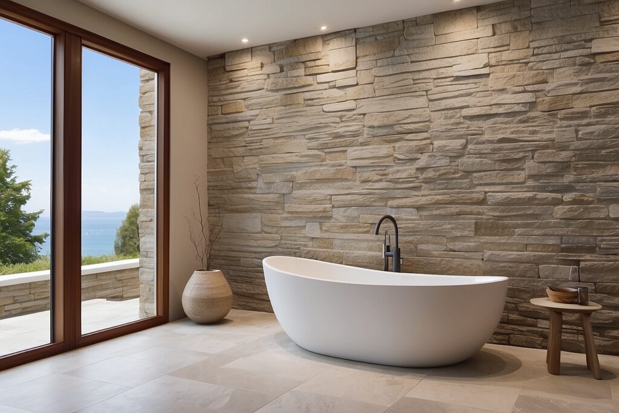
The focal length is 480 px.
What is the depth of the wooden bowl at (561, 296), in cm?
301.6
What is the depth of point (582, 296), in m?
2.973
